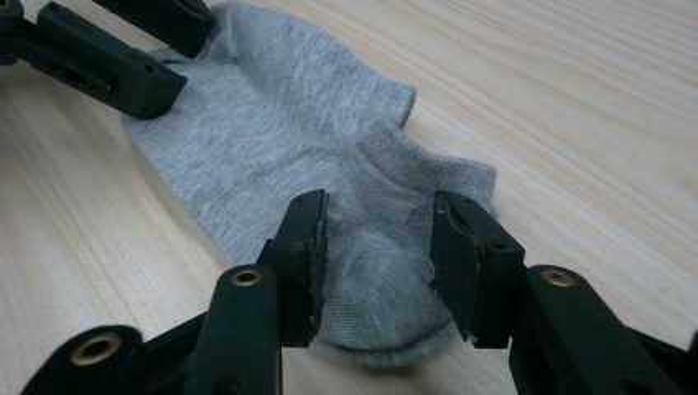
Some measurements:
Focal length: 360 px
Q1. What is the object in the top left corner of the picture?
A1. It is a black mechanical gripper with two jaws.

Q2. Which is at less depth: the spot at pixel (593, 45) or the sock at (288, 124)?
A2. The sock at (288, 124).

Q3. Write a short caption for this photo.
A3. Two black robot grippers handle grey sock fabric on a light wood-grain surface.

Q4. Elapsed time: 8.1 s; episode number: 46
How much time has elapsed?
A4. The elapsed time is 8.1 s.

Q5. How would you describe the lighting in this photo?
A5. The lighting is soft and fairly even, with only faint shadows.

